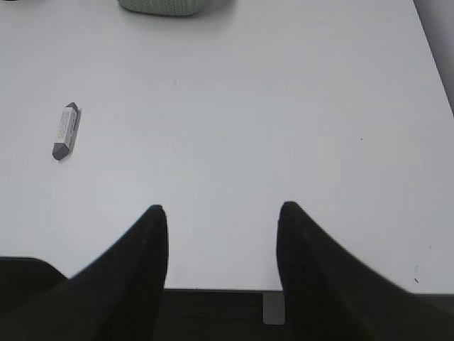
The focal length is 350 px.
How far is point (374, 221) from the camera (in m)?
0.338
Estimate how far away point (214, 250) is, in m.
0.321
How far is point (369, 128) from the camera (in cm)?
38.9
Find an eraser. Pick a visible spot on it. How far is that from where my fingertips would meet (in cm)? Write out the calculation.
Where the fingertips would meet: pixel (225, 230), depth ≈ 12.1 cm
Eraser: pixel (64, 145), depth ≈ 35.4 cm
Ahead = object depth − fingertip depth = 35.4 − 12.1 = 23.3 cm
Right of the fingertips ≈ -16.5 cm
Down from the fingertips ≈ -3.7 cm
Straight-line distance = √(ahead² + right² + down²) = √(23.3² + (-16.5)² + (-3.7)²) = 28.8 cm
